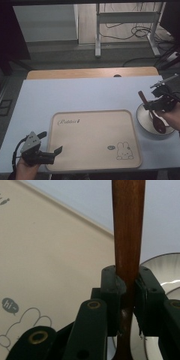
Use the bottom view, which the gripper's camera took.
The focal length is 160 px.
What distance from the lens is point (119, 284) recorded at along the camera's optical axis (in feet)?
0.288

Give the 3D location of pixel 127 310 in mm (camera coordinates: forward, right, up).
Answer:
(92, 22, -24)

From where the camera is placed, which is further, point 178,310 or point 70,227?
point 70,227

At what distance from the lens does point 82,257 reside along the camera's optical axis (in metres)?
0.264

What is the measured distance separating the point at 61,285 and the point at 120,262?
0.185 m

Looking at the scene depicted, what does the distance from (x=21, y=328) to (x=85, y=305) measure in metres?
0.221

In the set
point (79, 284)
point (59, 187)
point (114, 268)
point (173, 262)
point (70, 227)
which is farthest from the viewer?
point (59, 187)

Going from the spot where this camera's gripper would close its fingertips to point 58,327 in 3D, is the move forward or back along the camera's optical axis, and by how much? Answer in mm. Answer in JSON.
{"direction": "forward", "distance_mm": 134}

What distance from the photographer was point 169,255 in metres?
0.209

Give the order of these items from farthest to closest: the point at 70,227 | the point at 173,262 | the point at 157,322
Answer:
1. the point at 70,227
2. the point at 173,262
3. the point at 157,322

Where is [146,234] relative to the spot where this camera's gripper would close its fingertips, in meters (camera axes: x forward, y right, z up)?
(0.144, 0.068, 0.064)

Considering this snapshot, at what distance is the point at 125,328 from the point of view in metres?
0.097

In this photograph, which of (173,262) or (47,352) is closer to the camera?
(47,352)

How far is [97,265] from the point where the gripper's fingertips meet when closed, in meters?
0.147

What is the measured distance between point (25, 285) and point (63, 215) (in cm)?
13.3

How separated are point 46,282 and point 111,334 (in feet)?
0.665

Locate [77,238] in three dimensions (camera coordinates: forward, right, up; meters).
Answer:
(0.273, -0.019, 0.053)

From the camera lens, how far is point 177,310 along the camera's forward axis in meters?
0.063

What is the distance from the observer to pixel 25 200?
1.026ft

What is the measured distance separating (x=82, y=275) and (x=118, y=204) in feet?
0.621

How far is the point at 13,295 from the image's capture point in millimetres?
273

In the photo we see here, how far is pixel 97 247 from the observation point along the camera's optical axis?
0.861 feet

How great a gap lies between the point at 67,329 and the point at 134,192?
2.56 inches

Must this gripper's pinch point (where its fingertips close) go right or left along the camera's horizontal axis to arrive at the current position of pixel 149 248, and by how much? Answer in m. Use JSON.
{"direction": "right", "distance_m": 0.071}

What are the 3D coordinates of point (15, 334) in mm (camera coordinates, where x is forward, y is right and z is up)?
(256, -109, -95)

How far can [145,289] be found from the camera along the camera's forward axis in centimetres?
7.6

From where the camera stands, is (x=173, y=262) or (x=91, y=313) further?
(x=173, y=262)
